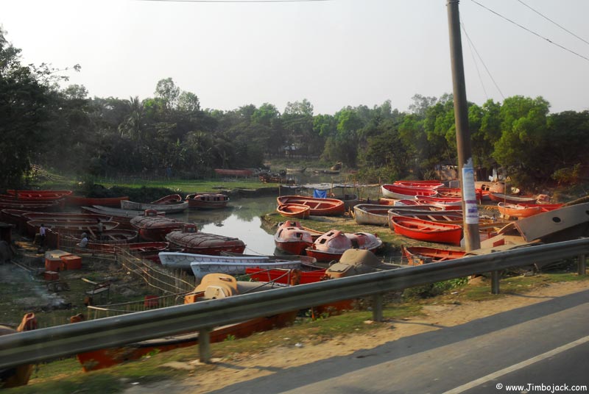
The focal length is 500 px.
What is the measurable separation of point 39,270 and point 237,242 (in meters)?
9.51

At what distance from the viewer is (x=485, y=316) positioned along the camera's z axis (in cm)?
765

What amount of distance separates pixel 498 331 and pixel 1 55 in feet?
133

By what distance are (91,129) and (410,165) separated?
45.9 meters

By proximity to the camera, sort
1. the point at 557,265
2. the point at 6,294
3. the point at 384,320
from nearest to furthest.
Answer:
the point at 384,320 → the point at 557,265 → the point at 6,294

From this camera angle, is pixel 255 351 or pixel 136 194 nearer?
pixel 255 351

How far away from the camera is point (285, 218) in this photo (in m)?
43.2

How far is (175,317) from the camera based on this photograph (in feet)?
18.2

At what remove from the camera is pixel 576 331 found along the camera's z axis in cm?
677

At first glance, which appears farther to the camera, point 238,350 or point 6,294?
point 6,294

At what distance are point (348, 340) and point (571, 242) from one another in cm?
594

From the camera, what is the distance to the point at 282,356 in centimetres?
603

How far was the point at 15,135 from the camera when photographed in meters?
30.4

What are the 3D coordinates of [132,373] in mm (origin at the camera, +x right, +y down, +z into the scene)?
(-1769, 1921, 5496)

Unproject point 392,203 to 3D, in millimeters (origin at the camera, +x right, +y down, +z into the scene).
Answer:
(8915, 634, 45750)

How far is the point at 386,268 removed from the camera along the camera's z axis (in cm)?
1636

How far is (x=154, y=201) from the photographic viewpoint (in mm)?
55406

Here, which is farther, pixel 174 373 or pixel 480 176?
pixel 480 176

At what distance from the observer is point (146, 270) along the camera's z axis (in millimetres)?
19922

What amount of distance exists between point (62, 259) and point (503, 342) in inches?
837

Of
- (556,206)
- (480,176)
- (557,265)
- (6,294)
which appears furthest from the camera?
(480,176)

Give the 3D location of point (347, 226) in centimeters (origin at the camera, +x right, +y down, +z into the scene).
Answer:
(395, 218, 3781)

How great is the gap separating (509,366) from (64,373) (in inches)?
208
